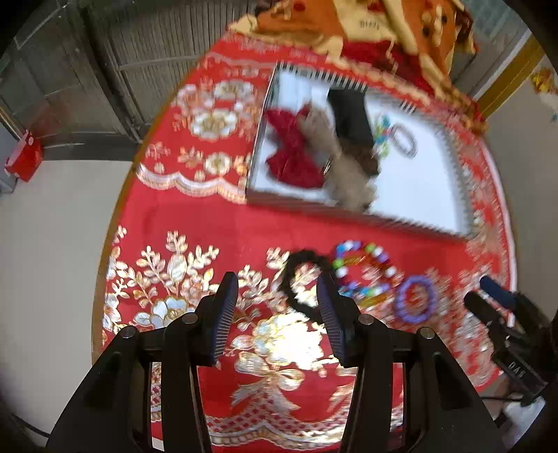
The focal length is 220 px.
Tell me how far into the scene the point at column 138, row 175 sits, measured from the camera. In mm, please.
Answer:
199 mm
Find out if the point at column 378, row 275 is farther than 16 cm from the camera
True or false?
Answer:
true
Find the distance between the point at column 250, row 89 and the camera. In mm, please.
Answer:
274 mm
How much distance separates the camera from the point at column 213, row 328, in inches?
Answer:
3.0 in
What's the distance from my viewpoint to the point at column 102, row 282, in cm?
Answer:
16.6 cm
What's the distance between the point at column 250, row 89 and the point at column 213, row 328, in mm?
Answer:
319 mm
